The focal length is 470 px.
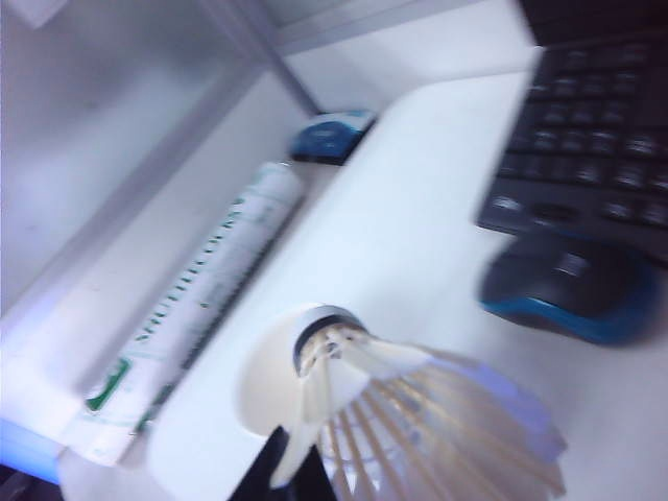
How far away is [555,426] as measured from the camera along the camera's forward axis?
236 millimetres

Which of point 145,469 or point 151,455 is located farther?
point 145,469

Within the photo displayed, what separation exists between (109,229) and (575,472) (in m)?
0.551

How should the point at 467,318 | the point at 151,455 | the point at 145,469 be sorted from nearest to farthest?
1. the point at 467,318
2. the point at 151,455
3. the point at 145,469

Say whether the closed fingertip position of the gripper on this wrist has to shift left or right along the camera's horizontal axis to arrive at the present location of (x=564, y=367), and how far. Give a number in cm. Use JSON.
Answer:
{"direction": "right", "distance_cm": 12.7}

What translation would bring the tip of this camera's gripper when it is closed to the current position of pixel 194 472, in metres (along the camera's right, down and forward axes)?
(-0.101, 0.132, 0.265)

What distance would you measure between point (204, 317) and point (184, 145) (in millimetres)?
232

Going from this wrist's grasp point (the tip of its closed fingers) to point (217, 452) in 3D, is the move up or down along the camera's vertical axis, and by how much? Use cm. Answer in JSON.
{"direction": "down", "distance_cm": 11.6}

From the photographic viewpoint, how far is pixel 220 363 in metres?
0.426

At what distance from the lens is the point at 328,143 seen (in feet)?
2.118

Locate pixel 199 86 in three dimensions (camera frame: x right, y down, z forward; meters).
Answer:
(-0.189, -0.220, 0.643)

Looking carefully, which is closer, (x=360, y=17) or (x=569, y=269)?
(x=569, y=269)

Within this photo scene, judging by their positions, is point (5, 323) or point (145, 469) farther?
point (5, 323)

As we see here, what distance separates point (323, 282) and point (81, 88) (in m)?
0.390

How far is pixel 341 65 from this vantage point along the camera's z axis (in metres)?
0.601

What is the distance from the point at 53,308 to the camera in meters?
0.564

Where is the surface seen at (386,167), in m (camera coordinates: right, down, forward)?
(0.046, -0.080, 0.468)

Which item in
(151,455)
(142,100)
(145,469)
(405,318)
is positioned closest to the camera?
(405,318)

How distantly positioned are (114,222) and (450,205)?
421 mm

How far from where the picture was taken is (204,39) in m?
0.636

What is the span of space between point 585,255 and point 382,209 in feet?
0.675

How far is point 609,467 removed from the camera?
0.212 meters

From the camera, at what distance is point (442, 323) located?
1.029 ft

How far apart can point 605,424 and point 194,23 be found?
2.082ft

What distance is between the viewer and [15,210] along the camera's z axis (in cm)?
54.3

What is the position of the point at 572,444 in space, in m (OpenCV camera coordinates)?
(0.111, 0.093, 0.227)

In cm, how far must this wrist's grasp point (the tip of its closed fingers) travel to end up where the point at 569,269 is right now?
19.8
